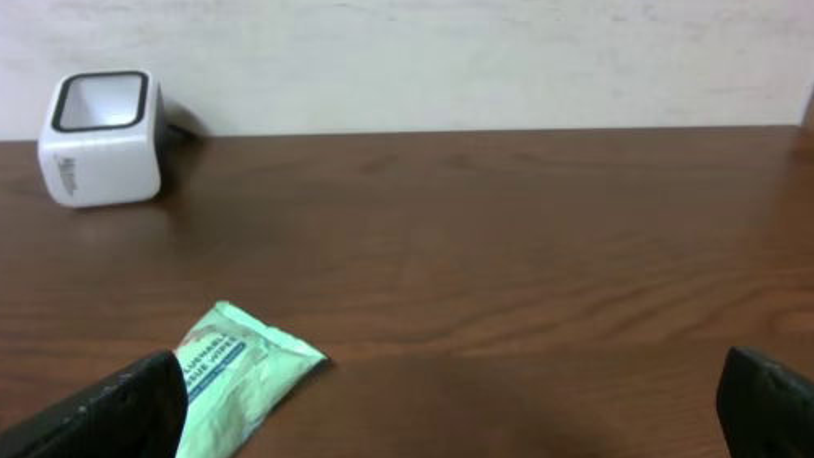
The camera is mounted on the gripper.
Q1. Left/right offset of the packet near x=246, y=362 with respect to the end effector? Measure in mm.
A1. 105 mm left

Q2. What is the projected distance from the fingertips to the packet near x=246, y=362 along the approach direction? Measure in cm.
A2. around 14.4 cm

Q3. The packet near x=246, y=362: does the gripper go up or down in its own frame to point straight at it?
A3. down

